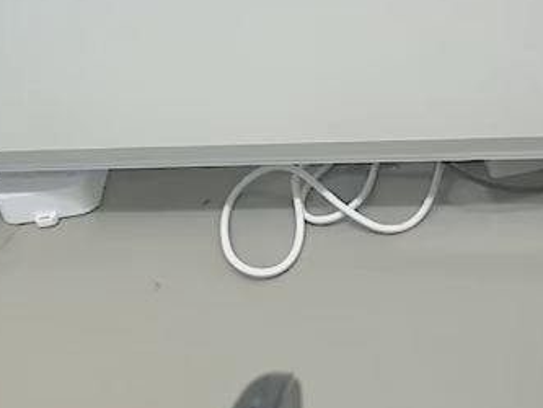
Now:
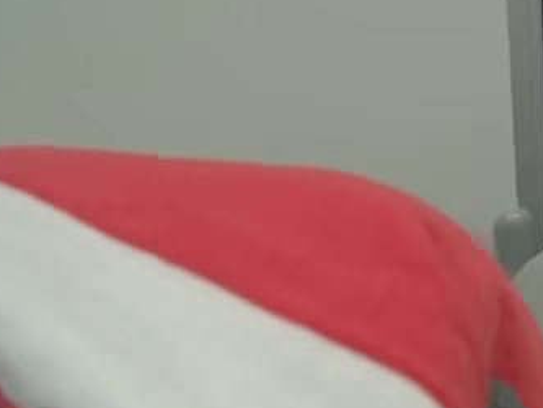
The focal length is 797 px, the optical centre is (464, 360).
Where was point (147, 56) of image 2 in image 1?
out of view
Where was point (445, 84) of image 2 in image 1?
out of view
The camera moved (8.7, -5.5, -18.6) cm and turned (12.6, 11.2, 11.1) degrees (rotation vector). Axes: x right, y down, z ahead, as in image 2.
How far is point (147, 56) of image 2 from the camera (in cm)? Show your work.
Match in image 1: out of view, so can't triangulate
Depth by eye: about 63.5 cm
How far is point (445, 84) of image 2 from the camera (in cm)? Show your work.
Match in image 1: out of view, so can't triangulate
Depth by eye: about 69.4 cm
